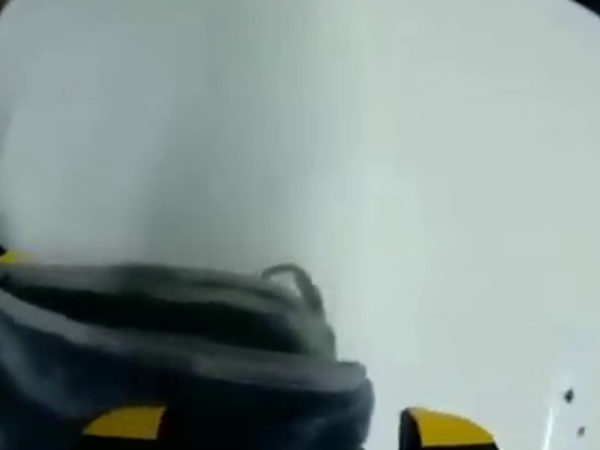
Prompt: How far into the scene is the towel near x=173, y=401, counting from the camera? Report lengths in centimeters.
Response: ~9.9 centimeters

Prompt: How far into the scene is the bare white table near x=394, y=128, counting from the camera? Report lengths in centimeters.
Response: ~22.4 centimeters

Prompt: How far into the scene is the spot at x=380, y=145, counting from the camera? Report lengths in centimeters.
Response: ~22.0 centimeters

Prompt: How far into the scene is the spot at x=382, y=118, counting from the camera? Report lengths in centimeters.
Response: ~22.6 centimeters

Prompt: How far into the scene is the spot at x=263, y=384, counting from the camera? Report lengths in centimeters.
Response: ~10.3 centimeters

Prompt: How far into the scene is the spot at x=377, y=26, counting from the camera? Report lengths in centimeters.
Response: ~25.6 centimeters

